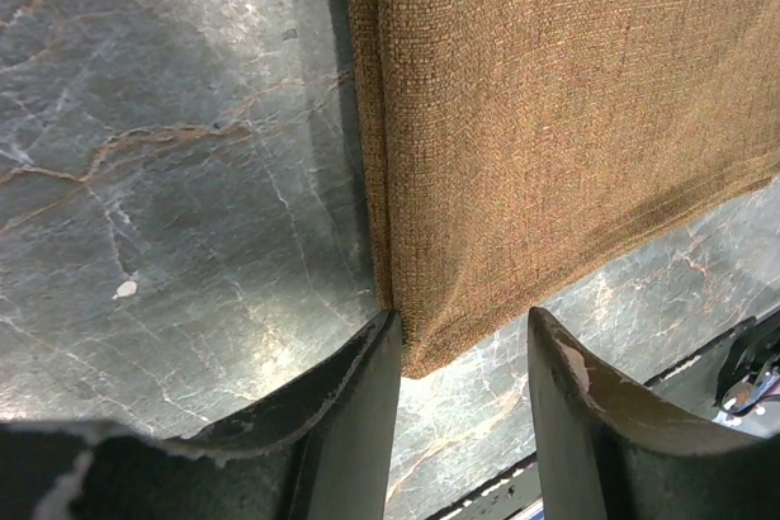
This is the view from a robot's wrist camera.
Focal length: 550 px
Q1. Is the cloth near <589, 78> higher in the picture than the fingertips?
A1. Yes.

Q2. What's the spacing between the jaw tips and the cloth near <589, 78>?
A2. 0.079m.

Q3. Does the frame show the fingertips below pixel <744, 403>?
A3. No.

